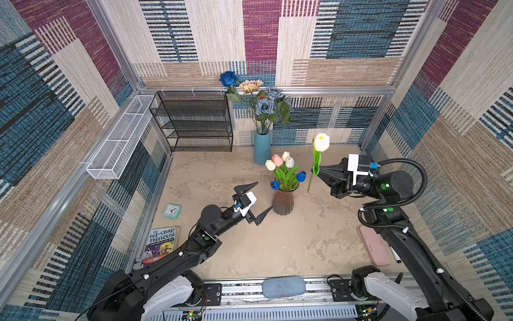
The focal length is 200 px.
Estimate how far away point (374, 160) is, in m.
1.187
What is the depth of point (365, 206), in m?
0.537
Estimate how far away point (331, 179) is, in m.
0.558
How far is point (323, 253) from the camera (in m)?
0.842
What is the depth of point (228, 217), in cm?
64.4
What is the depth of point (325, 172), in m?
0.539
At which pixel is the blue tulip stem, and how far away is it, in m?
(275, 185), 0.715 m
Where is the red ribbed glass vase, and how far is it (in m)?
(283, 202), 0.986 m
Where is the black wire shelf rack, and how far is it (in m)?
(191, 121), 1.130 m
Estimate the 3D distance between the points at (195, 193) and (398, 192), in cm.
86.5
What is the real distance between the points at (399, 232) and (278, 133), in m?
0.848
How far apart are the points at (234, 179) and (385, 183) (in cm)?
74.3
